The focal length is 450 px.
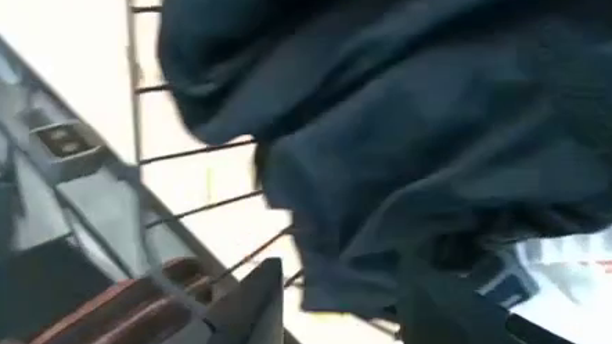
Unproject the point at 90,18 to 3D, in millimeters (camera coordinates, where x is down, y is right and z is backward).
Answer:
(-125, -177, -372)

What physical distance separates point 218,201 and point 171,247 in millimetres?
83

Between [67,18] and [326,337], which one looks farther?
[67,18]

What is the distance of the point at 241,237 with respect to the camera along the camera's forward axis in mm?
338

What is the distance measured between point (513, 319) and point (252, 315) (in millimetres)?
42

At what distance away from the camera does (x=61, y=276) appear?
2.169 metres

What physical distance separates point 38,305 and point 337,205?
229.9 cm

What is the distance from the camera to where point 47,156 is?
1.221ft

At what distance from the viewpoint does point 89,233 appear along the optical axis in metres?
2.290

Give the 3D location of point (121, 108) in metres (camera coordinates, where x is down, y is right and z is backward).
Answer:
(-0.053, -0.156, -0.380)

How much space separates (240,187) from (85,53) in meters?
0.193

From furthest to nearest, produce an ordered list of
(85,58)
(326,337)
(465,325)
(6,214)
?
(6,214)
(85,58)
(326,337)
(465,325)

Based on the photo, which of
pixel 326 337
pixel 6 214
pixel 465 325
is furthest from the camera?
pixel 6 214

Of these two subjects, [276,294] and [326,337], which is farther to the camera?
[326,337]

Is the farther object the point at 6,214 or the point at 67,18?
the point at 6,214

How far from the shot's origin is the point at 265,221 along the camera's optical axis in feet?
1.045

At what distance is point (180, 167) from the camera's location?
35.6 centimetres

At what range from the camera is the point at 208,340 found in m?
0.064

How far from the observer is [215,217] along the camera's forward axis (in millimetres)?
348

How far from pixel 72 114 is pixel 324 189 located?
0.360 meters

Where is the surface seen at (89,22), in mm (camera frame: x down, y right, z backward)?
(-123, -179, -375)

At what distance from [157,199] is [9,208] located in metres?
2.823

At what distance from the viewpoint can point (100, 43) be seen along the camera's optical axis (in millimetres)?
373
